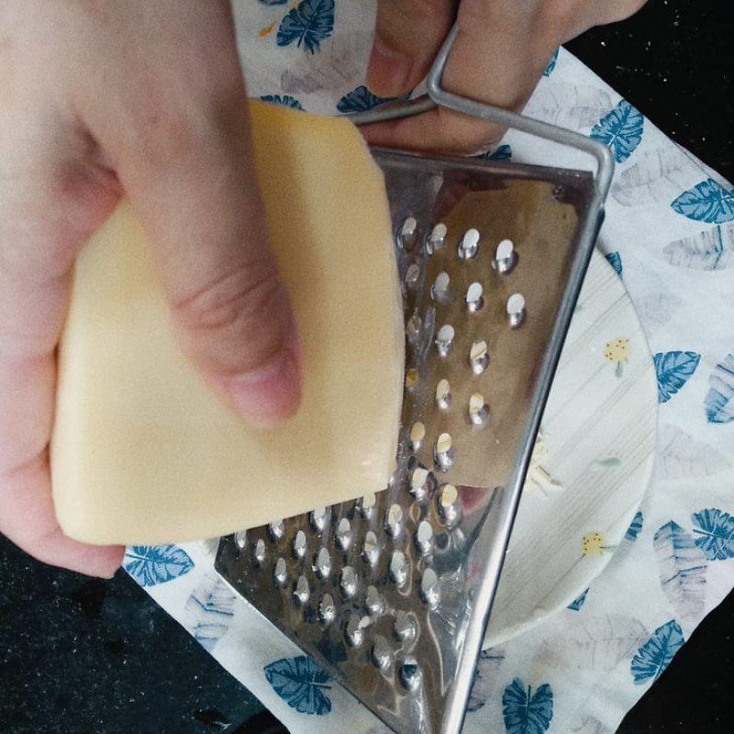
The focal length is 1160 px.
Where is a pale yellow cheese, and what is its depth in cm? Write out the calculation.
Pixel: (169, 408)
Edge pixels: (88, 540), (382, 177)
Size in pixels = sqrt((382 - 88)**2 + (540 - 177)**2) = 467 px
True size ~ 11.1 cm
Depth = focal length * true size / size in pixels = 1160 * 11.1 / 467 = 27.6 cm
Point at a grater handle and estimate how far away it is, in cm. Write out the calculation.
Pixel: (495, 118)
Edge pixels: (350, 115), (613, 164)
Size in pixels = sqrt((613 - 350)**2 + (164 - 115)**2) = 268 px
True size ~ 7.0 cm
Depth = focal length * true size / size in pixels = 1160 * 7.0 / 268 = 30.3 cm
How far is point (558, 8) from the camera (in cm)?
33.6
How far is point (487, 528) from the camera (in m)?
0.282
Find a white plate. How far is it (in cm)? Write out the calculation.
Pixel: (582, 461)
Edge pixels: (518, 634), (617, 276)
Size in pixels = sqrt((617 - 518)**2 + (634 - 276)**2) = 371 px
True size ~ 12.0 cm
Depth = focal length * true size / size in pixels = 1160 * 12.0 / 371 = 37.5 cm
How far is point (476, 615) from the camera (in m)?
0.281
